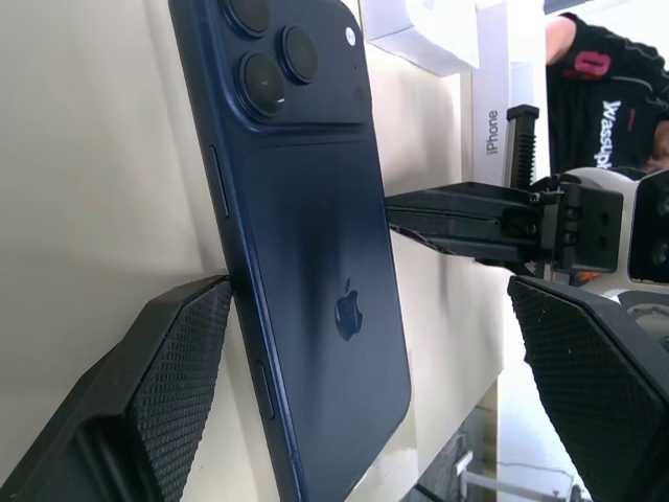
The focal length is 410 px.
- Between the point at (570, 400) and the point at (448, 231), which is nearer the lens?
- the point at (570, 400)
- Judging by depth only, is the point at (434, 277) nearer to the viewer than the point at (539, 232)? (yes/no)
- no
- The point at (434, 277) and the point at (448, 231): distance?
- ~6.4cm
- Can you tell me which is farther away, the point at (594, 128) or the point at (224, 172)?
- the point at (594, 128)
